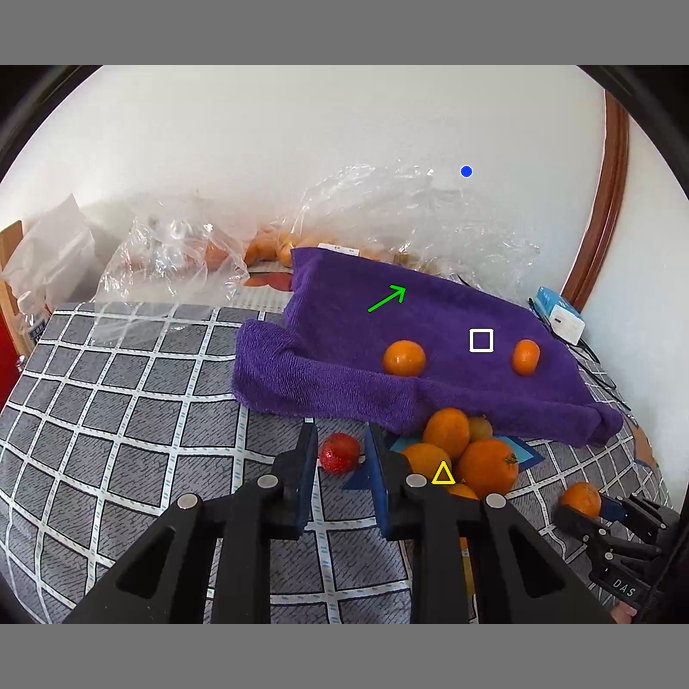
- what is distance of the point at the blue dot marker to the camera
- 34.3 centimetres
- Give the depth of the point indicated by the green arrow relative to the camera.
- 31.3 centimetres
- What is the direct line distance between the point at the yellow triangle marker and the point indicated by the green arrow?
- 24.1 centimetres
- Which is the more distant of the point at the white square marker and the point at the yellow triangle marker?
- the point at the white square marker
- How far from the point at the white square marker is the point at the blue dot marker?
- 32.8 centimetres
